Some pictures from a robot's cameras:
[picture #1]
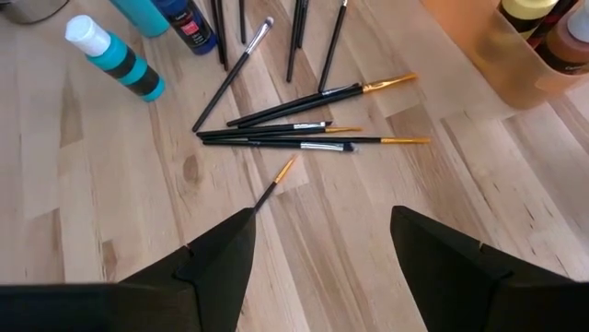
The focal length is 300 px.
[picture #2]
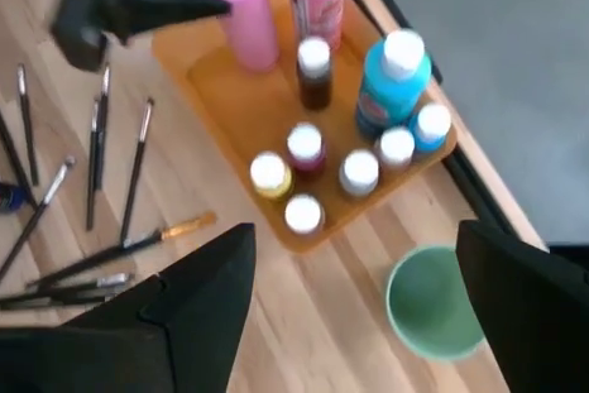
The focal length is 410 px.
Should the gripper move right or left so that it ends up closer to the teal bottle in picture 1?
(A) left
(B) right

A

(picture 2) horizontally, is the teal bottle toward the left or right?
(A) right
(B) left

A

